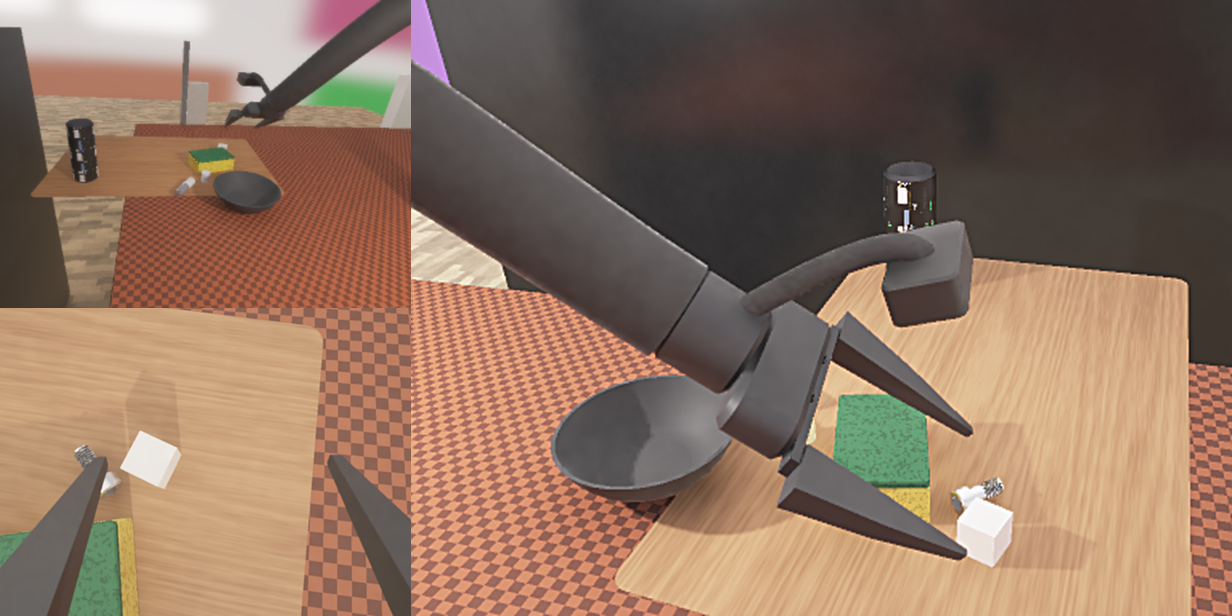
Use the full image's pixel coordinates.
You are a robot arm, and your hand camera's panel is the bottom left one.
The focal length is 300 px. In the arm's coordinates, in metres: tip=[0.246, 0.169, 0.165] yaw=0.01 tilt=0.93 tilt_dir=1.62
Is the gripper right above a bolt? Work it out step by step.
Bolt: pixel (111, 477)
Spot straight below the gripper: (216, 477)
Gap right in the picture: about -0.069 m
Gap up in the picture: about 0.001 m
Picture right, in the arm's axes = (cos(yaw), sin(yaw)) = (cos(0.01), sin(0.01)) = (1.000, 0.010)
Picture up, in the arm's axes = (-sin(yaw), cos(yaw)) = (-0.010, 1.000)
Move = gap right * picture right + gap up * picture up = -0.069 * (1.000, 0.010) + 0.001 * (-0.010, 1.000) = (-0.069, 0.000) m
Target = tip + move = (0.246, 0.169) + (-0.069, 0.000) = (0.177, 0.169) m
Length of the move = sqrt((-0.069)^2 + 0.000^2) = 0.069 m
Lined up (within 0.02 m)? 0.069 >= 0.02, so no
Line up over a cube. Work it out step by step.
Cube: pixel (152, 460)
Spot straight below the gripper: (216, 477)
Gap right in the picture: about -0.041 m
Gap up in the picture: about 0.009 m
Picture right, in the arm's axes = (cos(yaw), sin(yaw)) = (cos(0.01), sin(0.01)) = (1.000, 0.010)
Picture up, in the arm's axes = (-sin(yaw), cos(yaw)) = (-0.010, 1.000)
Move = gap right * picture right + gap up * picture up = -0.041 * (1.000, 0.010) + 0.009 * (-0.010, 1.000) = (-0.041, 0.009) m
Target = tip + move = (0.246, 0.169) + (-0.041, 0.009) = (0.205, 0.178) m
Length of the move = sqrt((-0.041)^2 + 0.009^2) = 0.042 m
Already lined up (within 0.02 m)? 0.042 >= 0.02, so no
